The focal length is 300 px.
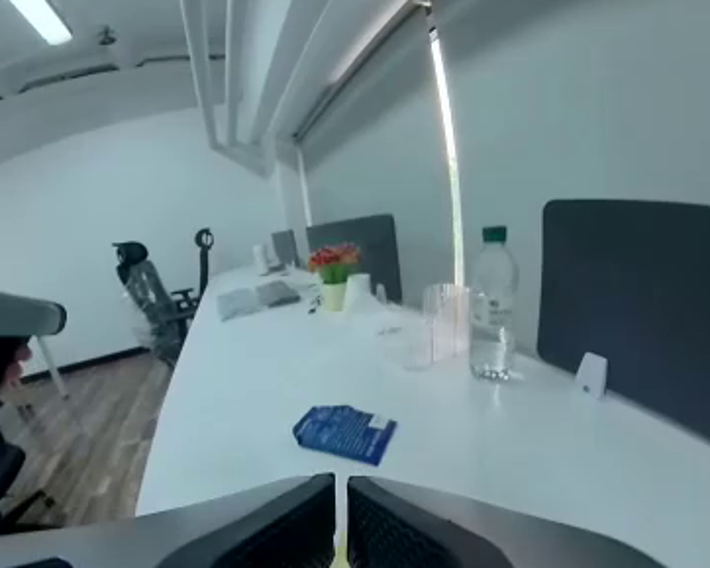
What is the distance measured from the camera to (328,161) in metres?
1.883

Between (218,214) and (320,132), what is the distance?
5.074 feet

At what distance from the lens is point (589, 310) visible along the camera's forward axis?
0.327 meters

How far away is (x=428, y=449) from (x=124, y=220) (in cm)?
335.3

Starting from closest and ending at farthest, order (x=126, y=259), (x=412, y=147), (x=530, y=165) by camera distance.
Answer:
(x=530, y=165) < (x=412, y=147) < (x=126, y=259)

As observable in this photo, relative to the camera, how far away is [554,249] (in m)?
0.364

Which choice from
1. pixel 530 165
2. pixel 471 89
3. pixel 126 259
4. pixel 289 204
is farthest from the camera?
pixel 289 204

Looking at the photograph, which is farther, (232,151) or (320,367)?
(232,151)

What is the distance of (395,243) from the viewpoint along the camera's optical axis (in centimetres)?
74.9

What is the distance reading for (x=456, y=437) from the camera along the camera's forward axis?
0.301 metres

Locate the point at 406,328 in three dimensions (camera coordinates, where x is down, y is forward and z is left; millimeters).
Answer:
(96, 646, -115)

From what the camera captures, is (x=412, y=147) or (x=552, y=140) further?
(x=412, y=147)

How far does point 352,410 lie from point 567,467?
0.260m

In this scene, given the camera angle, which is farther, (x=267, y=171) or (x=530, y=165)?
(x=267, y=171)

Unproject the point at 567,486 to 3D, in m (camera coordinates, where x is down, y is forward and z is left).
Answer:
(0.180, 0.204, -0.204)

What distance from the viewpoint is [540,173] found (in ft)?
2.118

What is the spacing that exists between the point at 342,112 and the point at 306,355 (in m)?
1.463

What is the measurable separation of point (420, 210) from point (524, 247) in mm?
469

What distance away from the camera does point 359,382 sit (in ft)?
1.464

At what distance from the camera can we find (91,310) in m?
2.451

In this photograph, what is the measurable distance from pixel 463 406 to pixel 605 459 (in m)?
0.179

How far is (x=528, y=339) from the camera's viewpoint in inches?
29.58

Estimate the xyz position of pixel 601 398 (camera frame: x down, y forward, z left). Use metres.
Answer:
(0.138, 0.311, -0.328)
